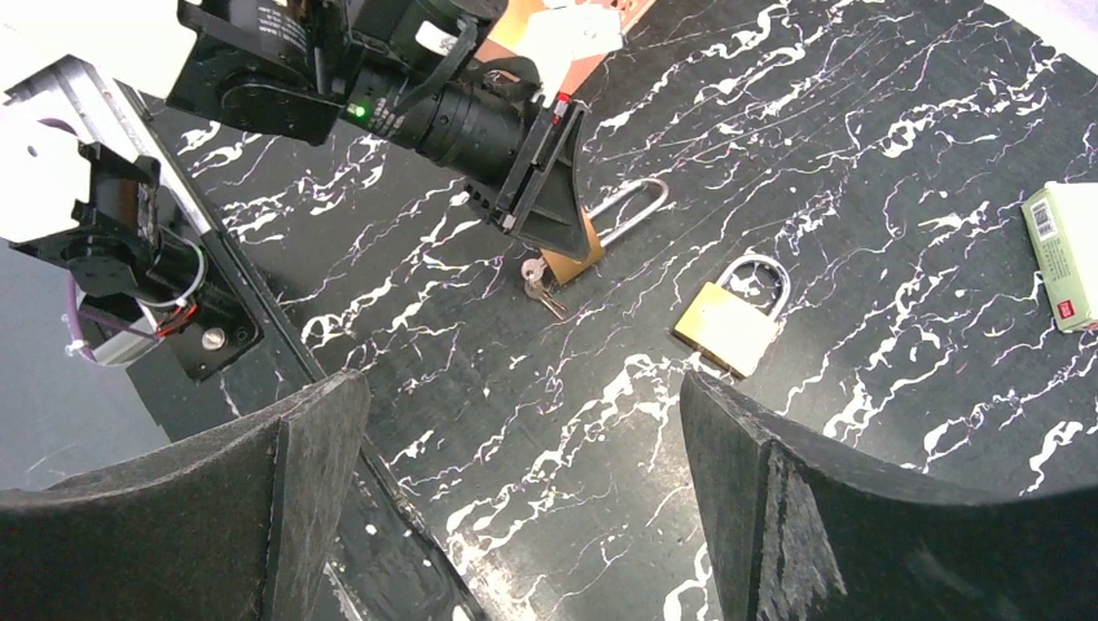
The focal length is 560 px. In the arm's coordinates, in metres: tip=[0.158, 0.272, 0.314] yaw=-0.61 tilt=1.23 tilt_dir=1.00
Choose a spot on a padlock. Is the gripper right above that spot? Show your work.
Padlock: pixel (721, 326)
Going straight down, the gripper lands at: (574, 475)
Gap right in the image ≈ 0.119 m
Gap up in the image ≈ 0.110 m
Image right, in the arm's axes = (cos(yaw), sin(yaw)) = (cos(-0.61), sin(-0.61)) = (0.820, -0.573)
Image up, in the arm's axes = (-sin(yaw), cos(yaw)) = (0.573, 0.820)
Move = gap right · image right + gap up · image up = 0.119 · (0.820, -0.573) + 0.110 · (0.573, 0.820) = (0.161, 0.022) m
Goal = tip + move = (0.158, 0.272) + (0.161, 0.022) = (0.319, 0.294) m
Distance to move = √(0.161² + 0.022²) = 0.162 m
Lined up (within 0.02 m)? 0.162 ≥ 0.02, so no
